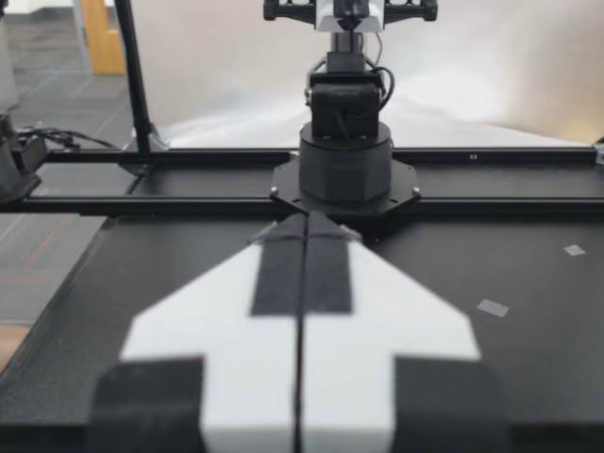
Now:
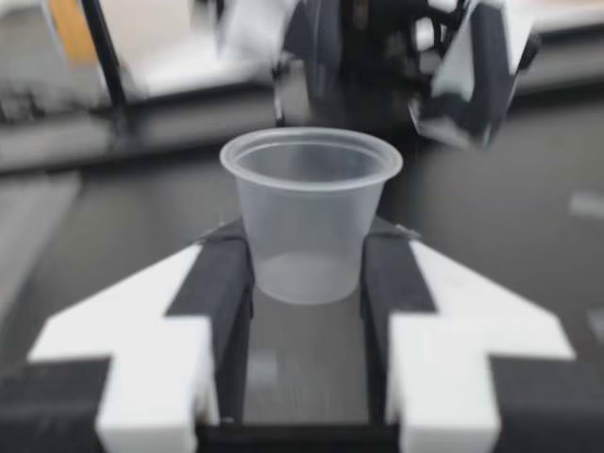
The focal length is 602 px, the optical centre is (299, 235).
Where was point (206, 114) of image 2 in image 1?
[215, 174]
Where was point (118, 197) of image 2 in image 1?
[136, 241]
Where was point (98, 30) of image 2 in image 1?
[136, 93]
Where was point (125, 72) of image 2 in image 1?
[153, 127]
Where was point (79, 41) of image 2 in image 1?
[103, 48]
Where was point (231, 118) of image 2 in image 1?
[236, 182]
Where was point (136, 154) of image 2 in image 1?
[154, 205]
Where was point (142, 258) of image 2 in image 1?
[151, 299]
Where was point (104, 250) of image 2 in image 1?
[122, 287]
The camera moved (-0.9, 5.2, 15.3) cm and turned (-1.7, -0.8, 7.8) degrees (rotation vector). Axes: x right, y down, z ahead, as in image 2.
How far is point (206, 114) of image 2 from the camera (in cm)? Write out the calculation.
Match in image 1: (215, 174)
Lens distortion: small
With the camera's turn undone = (215, 174) rotated by (1.7, 0.8, -7.8) degrees = (215, 168)
Shift in y = 168 - 114 = 54 px
Pixels from centre = 168 - 235 = -67 px
Depth = (focal length × move down - pixels from centre × move ahead) / shift = (602 × 5.2 - (-67) × 15.3) / 54 = (3130.4 - (-1025.1)) / 54 = 4155.5 / 54 = 77.0 cm
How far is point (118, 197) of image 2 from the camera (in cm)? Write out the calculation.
Match in image 1: (136, 241)
Lens distortion: small
With the camera's turn undone = (136, 241) rotated by (1.7, 0.8, -7.8) degrees = (146, 245)
Shift in y = 245 - 197 = 48 px
Pixels from centre = 245 - 235 = 10 px
Depth = (focal length × move down - pixels from centre × move ahead) / shift = (602 × 5.2 - 10 × 15.3) / 48 = (3130.4 - 153) / 48 = 2977.4 / 48 = 62.0 cm
